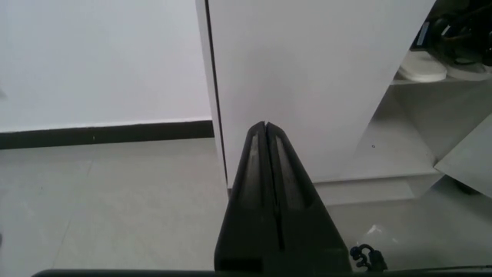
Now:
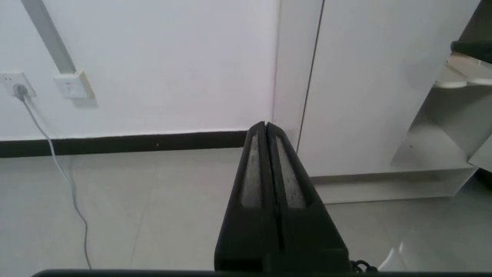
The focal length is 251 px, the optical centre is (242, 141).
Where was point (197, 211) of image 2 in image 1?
[127, 216]
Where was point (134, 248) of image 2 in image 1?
[51, 261]
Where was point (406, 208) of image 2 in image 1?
[365, 214]
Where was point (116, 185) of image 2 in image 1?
[41, 185]
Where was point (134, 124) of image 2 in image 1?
[57, 116]
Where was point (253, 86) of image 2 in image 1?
[188, 73]
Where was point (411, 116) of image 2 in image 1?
[360, 123]
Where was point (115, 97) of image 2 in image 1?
[23, 86]
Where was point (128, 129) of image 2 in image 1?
[52, 122]
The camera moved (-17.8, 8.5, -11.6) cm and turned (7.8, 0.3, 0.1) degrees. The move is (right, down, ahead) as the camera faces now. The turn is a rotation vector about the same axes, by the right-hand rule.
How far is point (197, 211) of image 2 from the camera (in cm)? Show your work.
In image 1: (127, 216)
Lens distortion: small
Without the rotation = (127, 216) rotated by (-7.8, -0.3, -0.1) degrees = (119, 256)
Disparity in x = 119 - 197 = -78 px
Pixels from centre = 119 - 242 = -123 px
Depth = (focal length * move right - pixels from centre * move ahead) / disparity = (251 * (-17.8) - (-123) * (-11.6)) / (-78) = (-4467.8 - 1426.8) / (-78) = -5894.6 / (-78) = 75.6 cm
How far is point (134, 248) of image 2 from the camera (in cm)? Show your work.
In image 1: (51, 261)
Lens distortion: small
Without the rotation = (51, 261) rotated by (-7.8, -0.3, -0.1) degrees = (34, 307)
Disparity in x = 34 - 134 = -100 px
Pixels from centre = 34 - 242 = -208 px
Depth = (focal length * move right - pixels from centre * move ahead) / disparity = (251 * (-17.8) - (-208) * (-11.6)) / (-100) = (-4467.8 - 2412.8) / (-100) = -6880.6 / (-100) = 68.8 cm
